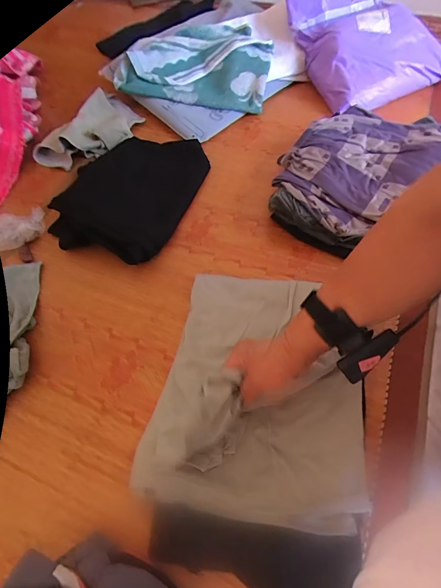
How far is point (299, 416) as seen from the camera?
16.62 inches

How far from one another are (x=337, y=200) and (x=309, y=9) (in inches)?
21.46

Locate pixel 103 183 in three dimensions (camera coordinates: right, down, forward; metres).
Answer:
(-0.251, -0.237, 0.706)

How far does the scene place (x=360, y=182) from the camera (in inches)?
22.98

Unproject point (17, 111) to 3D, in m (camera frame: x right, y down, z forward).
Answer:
(-0.477, -0.431, 0.773)

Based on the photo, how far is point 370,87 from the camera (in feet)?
2.345

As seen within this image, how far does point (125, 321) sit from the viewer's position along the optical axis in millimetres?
541

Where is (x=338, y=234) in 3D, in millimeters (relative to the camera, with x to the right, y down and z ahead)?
(194, -98, 538)

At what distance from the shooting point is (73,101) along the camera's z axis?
0.948m

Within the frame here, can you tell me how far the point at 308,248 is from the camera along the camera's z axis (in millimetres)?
588

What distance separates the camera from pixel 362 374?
1.182 ft

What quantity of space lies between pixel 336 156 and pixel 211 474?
56.4 cm

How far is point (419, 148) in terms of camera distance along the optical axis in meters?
0.589

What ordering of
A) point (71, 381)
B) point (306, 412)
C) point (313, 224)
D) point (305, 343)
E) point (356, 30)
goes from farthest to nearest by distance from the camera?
1. point (356, 30)
2. point (313, 224)
3. point (71, 381)
4. point (306, 412)
5. point (305, 343)

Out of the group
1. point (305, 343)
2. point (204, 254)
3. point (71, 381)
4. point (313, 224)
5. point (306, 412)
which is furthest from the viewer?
point (204, 254)

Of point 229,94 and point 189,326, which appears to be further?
point 229,94

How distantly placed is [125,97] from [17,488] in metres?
0.884

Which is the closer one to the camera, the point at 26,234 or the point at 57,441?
the point at 57,441

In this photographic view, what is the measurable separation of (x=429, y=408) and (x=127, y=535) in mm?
416

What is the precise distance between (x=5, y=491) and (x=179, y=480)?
0.791ft

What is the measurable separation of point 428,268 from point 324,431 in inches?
9.29

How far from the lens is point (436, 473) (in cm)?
40.1
